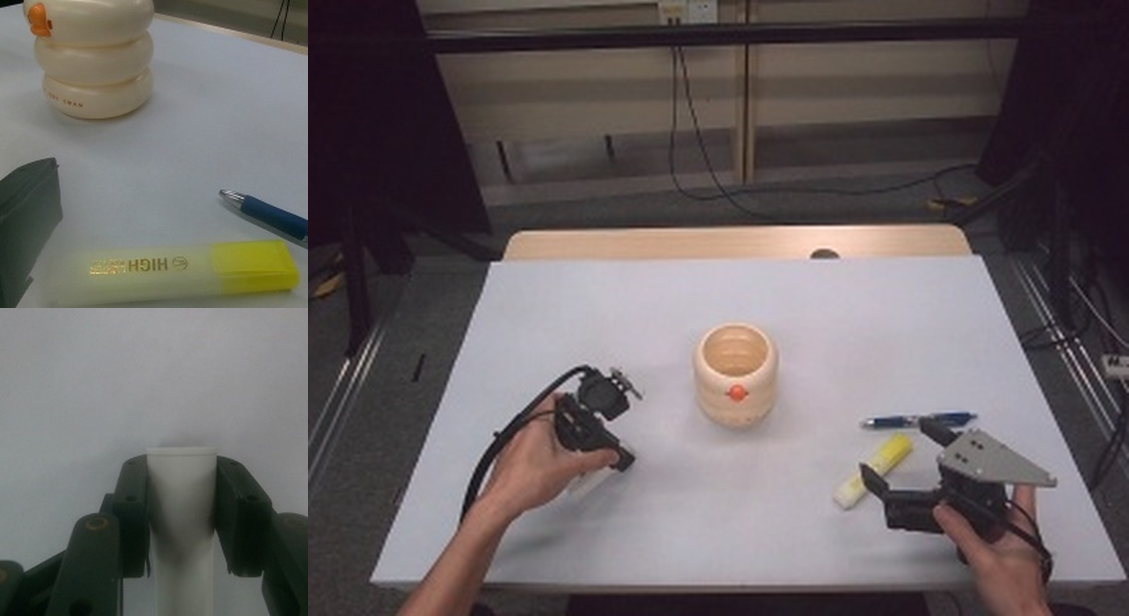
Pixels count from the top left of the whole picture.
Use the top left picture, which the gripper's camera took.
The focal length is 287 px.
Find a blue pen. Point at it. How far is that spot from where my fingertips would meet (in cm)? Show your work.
Where the fingertips would meet: at (186, 166), depth ≈ 11.2 cm
Blue pen: at (281, 219), depth ≈ 16.6 cm
Ahead = object depth - fingertip depth = 16.6 - 11.2 = 5.4 cm
Right of the fingertips ≈ 5.9 cm
Down from the fingertips ≈ 3.4 cm
Straight-line distance = √(ahead² + right² + down²) = √(5.4² + 5.9² + 3.4²) = 8.7 cm
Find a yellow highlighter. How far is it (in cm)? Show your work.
Location: (182, 269)
Edges: (51, 281), (294, 263)
Apparent span = √((294 - 51)² + (281 - 263)²) = 244 px
Real span ≈ 12.1 cm
Distance from the camera = focal length × real span / apparent span = 287 × 12.1 / 244 = 14.2 cm
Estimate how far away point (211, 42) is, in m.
0.414
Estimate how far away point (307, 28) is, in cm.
134.5
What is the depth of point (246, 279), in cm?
13.5
